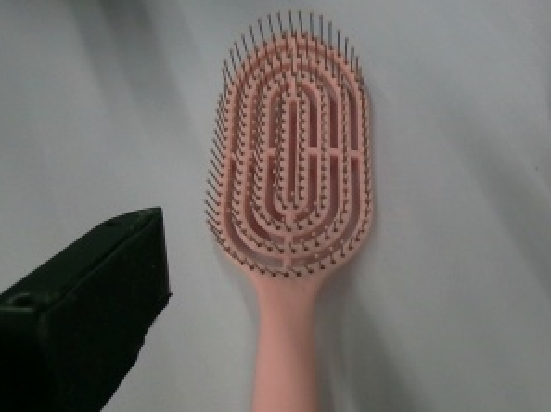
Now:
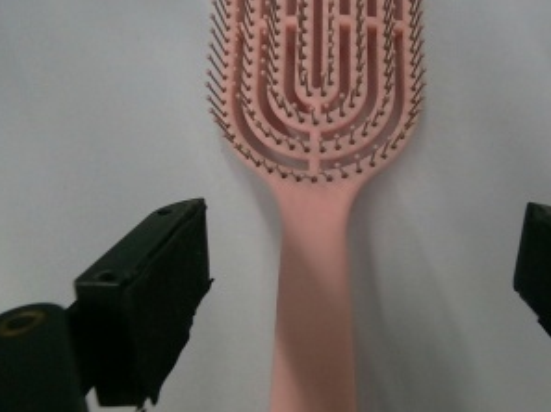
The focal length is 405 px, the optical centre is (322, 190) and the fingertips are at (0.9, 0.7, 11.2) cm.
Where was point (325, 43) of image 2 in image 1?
[297, 168]
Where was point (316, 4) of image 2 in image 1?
[291, 140]
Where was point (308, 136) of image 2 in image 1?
[283, 240]
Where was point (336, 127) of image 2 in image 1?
[305, 232]
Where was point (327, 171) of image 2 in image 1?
[297, 268]
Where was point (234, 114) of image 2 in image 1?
[225, 223]
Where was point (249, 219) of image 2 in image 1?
[234, 310]
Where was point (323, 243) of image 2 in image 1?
[293, 326]
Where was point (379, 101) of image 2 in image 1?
[339, 211]
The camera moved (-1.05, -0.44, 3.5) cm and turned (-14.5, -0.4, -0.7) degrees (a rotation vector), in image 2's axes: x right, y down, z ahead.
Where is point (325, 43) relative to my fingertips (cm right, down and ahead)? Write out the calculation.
Match in image 1: (297, 168)
Lens distortion: small
Corrected for the turn = (297, 168) rotated by (14.5, 0.4, 0.7) degrees = (300, 61)
Parallax in x = 300 - 325 = -25 px
Pixels from centre = 300 - 322 = -22 px
Depth = (focal length * move right - pixels from centre * move ahead) / parallax = (405 * (-1.05) - (-22) * 3.5) / (-25) = (-425.25 - (-77)) / (-25) = -348.25 / (-25) = 13.9 cm
Right of the camera = (x - centre x) * depth / focal length = (325 - 322) * 13.9 / 405 = 0.1 cm
Down from the camera = (y - centre y) * depth / focal length = (43 - 190) * 13.9 / 405 = -5.0 cm
Offset = (right, down, depth) - fingertips = (0.1, -5.0, 13.9) - (0.9, 0.7, 11.2) = (-0.8, -5.7, 2.7) cm
Would the fingertips close on that exact spot? no
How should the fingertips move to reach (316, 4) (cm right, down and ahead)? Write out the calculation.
Match in image 1: (291, 140)
Lens distortion: small
Corrected for the turn = (291, 140) rotated by (14.5, 0.4, 0.7) degrees = (293, 30)
Parallax in y = 30 - 4 = 26 px
Pixels from centre = 30 - 190 = -160 px
Depth = (focal length * move down - pixels from centre * move ahead) / parallax = (405 * (-0.44) - (-160) * 3.5) / 26 = (-178.2 - (-560)) / 26 = 381.8 / 26 = 14.7 cm
Right of the camera = (x - centre x) * depth / focal length = (316 - 322) * 14.7 / 405 = -0.2 cm
Down from the camera = (y - centre y) * depth / focal length = (4 - 190) * 14.7 / 405 = -6.8 cm
Offset = (right, down, depth) - fingertips = (-0.2, -6.8, 14.7) - (0.9, 0.7, 11.2) = (-1.1, -7.5, 3.5) cm
Would the fingertips close on that exact spot? no
